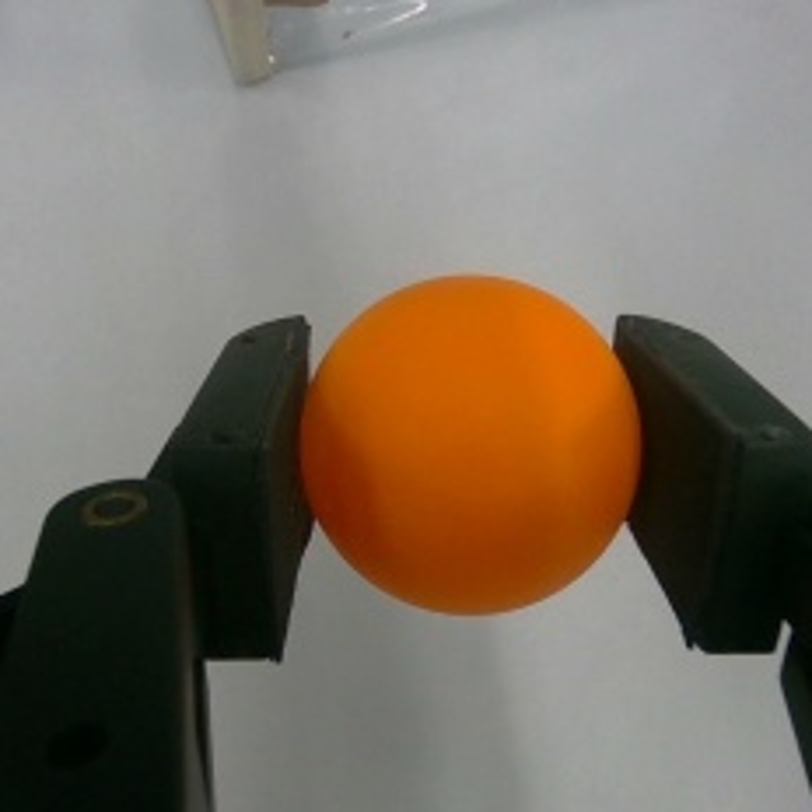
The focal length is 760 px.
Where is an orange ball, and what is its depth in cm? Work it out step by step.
Location: (467, 418)
Opposite edges: (470, 278), (470, 614)
Apparent span = 614 - 278 = 336 px
Real span ~ 4.2 cm
Depth = focal length * real span / apparent span = 760 * 4.2 / 336 = 9.5 cm
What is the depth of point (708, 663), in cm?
19.7
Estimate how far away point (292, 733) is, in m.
0.205
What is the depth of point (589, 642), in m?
0.201
